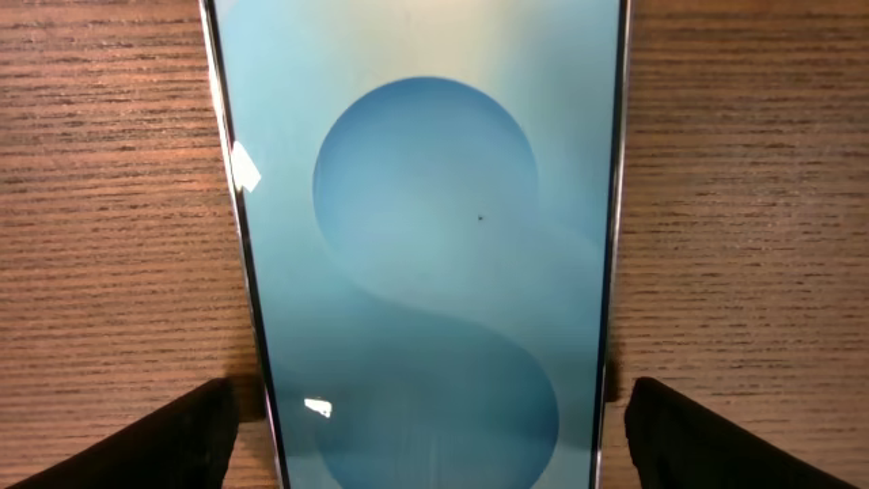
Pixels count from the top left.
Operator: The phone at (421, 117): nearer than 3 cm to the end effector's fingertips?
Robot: Nope.
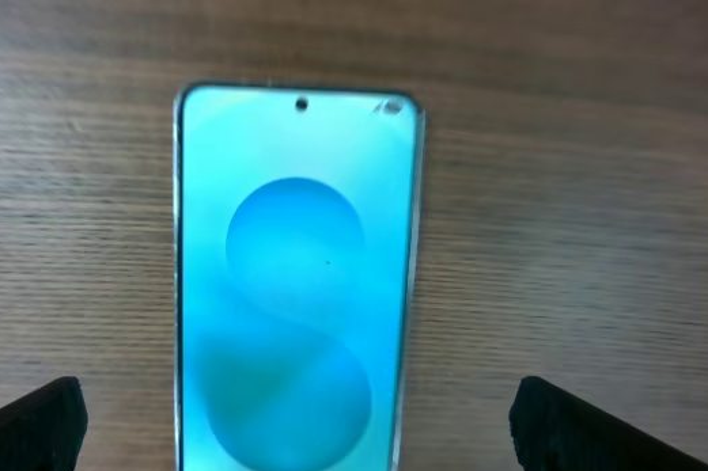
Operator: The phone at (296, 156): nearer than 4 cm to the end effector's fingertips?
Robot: Nope.
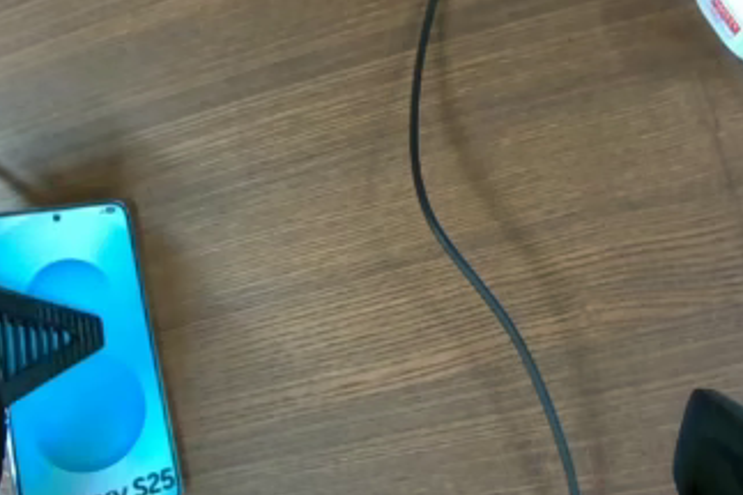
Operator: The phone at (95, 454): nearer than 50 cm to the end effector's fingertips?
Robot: Yep.
